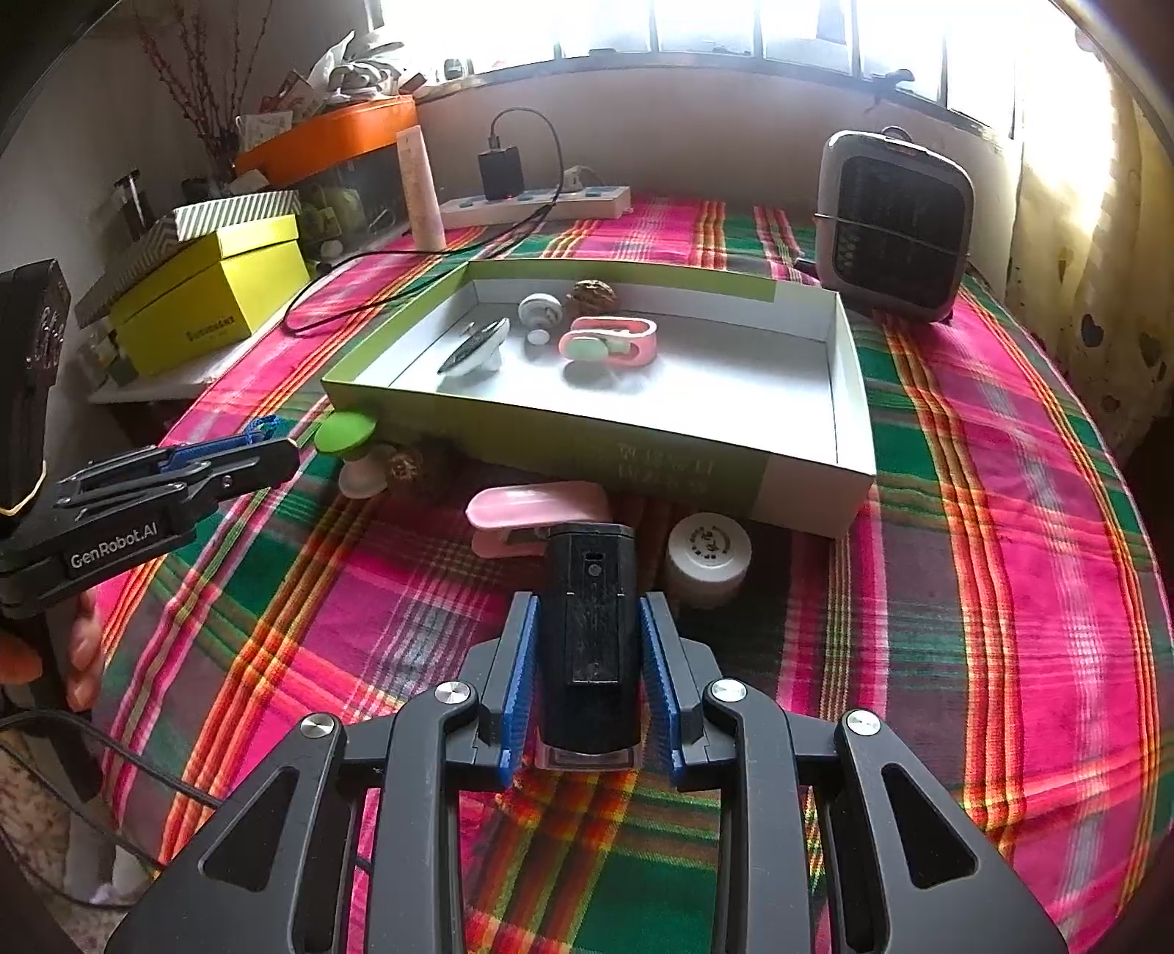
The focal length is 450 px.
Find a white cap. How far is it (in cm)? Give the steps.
Location: (709, 547)
Edge pixels: (666, 552), (748, 569)
Size in the image = √((748 − 666)² + (569 − 552)²) = 84 px
True size ≈ 2.6 cm
Distance from the camera = focal length × true size ÷ size in the image = 450 × 2.6 ÷ 84 = 13.9 cm
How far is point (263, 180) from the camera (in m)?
0.406
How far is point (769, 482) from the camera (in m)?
0.141
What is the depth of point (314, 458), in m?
0.213
